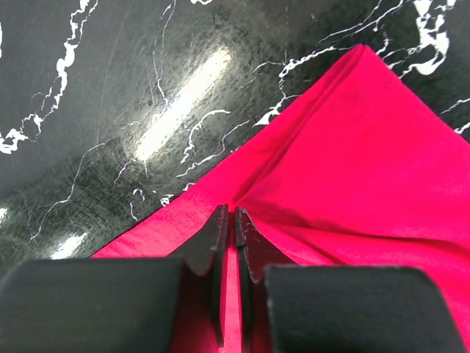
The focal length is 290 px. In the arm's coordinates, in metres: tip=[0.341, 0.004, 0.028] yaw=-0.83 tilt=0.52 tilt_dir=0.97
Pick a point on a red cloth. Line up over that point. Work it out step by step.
Red cloth: at (356, 176)
Where the gripper would land: (235, 207)
Gap right in the picture ≈ 0.061 m
Gap up in the picture ≈ 0.023 m
Picture right, in the arm's axes = (cos(yaw), sin(yaw)) = (cos(-0.83), sin(-0.83)) = (0.675, -0.738)
Picture up, in the arm's axes = (-sin(yaw), cos(yaw)) = (0.738, 0.675)
Move = gap right · picture right + gap up · picture up = 0.061 · (0.675, -0.738) + 0.023 · (0.738, 0.675) = (0.058, -0.029) m
Goal = tip + move = (0.341, 0.004) + (0.058, -0.029) = (0.399, -0.025) m
Distance to move = √(0.058² + (-0.029)²) = 0.065 m
Lined up before moving (within 0.02 m)? 0.065 ≥ 0.02, so no
